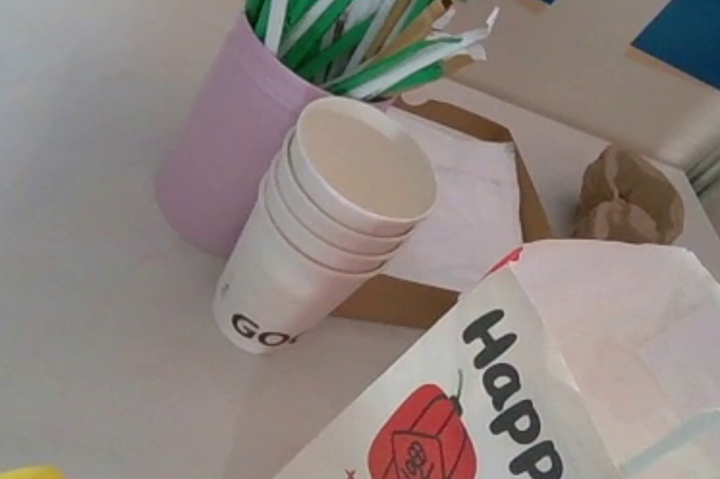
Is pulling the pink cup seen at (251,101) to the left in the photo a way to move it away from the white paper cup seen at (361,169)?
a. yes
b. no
a
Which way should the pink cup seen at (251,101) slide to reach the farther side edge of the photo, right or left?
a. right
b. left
a
